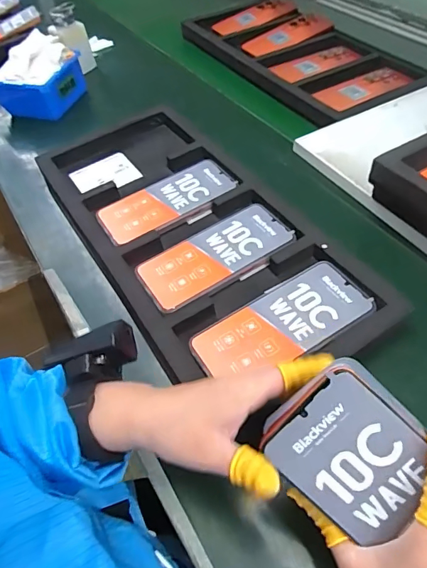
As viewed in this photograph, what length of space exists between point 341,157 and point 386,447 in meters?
0.425

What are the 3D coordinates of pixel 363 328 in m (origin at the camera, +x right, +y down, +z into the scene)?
(0.138, 0.041, 0.393)

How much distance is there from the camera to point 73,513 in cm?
26.2

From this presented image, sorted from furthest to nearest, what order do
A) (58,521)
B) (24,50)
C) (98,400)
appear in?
1. (24,50)
2. (98,400)
3. (58,521)

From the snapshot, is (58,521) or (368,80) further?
(368,80)

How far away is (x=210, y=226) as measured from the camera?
1.665 feet

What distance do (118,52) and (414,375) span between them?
835 millimetres

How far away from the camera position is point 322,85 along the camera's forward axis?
70.7 centimetres

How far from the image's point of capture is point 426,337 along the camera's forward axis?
400 millimetres

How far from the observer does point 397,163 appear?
450mm

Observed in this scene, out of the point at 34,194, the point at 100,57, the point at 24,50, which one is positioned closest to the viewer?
the point at 34,194

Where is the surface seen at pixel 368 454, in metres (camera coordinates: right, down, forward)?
(0.093, 0.102, 0.255)

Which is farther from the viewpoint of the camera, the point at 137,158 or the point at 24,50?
the point at 24,50

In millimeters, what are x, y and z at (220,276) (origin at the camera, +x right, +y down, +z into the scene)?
(7, -8, 455)

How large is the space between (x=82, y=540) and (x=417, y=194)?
0.418 meters

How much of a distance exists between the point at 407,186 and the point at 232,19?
683 millimetres

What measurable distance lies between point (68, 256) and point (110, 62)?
52.9cm

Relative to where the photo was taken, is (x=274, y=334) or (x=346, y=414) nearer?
(x=346, y=414)

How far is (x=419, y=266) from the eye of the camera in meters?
0.456

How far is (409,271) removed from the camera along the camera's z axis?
17.92 inches

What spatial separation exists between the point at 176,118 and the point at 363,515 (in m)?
0.576

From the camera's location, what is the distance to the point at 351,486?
0.258 metres

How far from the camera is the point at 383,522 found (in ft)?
0.844
